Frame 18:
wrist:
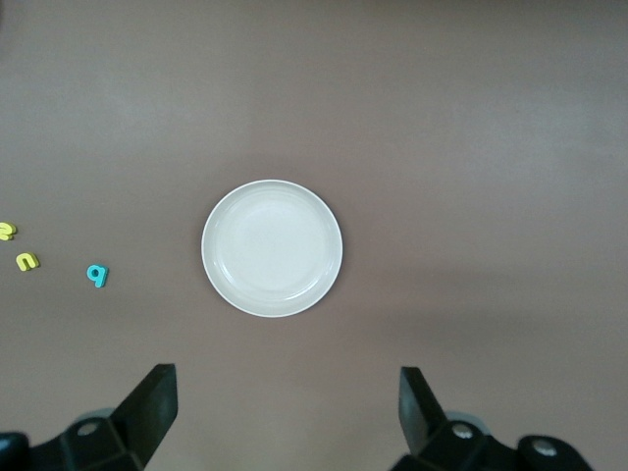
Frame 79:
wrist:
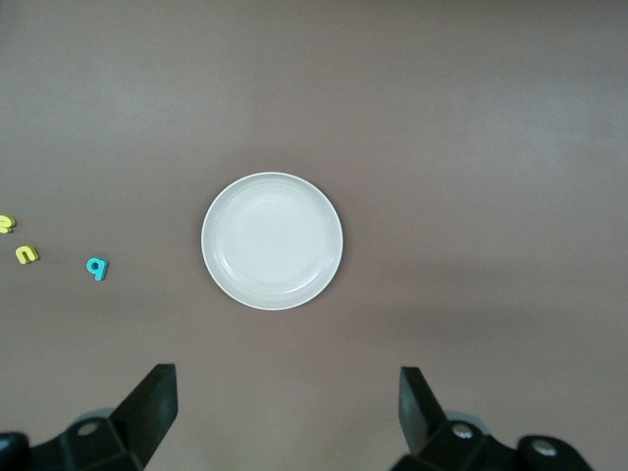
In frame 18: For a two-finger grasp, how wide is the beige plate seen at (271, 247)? 7.8 in
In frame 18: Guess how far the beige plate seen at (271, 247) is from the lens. 21.8 in
